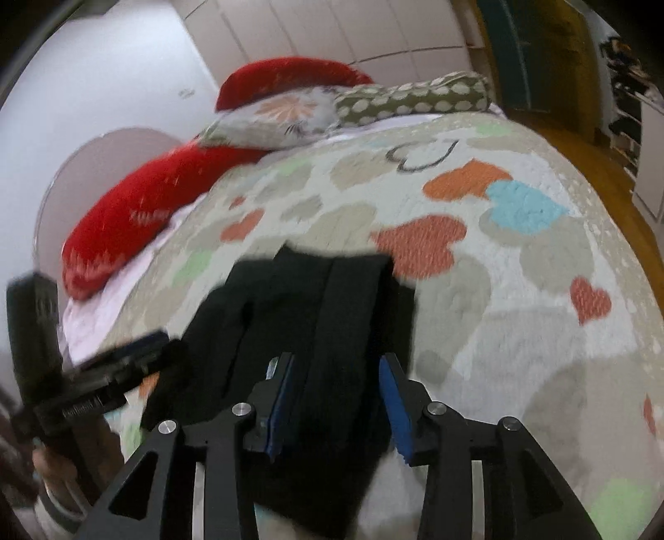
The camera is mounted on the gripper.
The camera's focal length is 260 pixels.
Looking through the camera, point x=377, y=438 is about 0.130 m away.
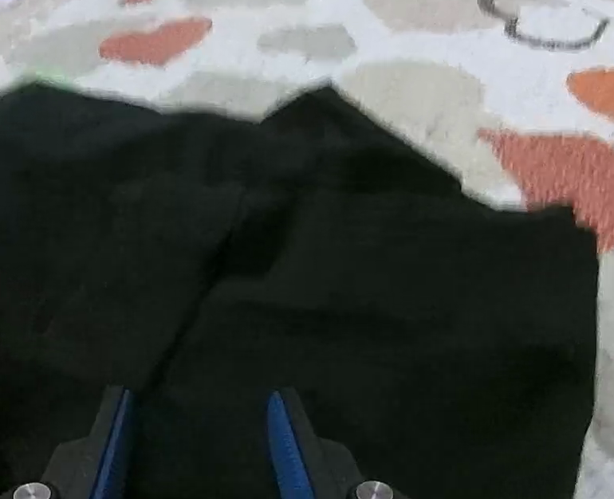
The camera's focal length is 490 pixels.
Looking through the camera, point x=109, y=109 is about 0.208 m away.
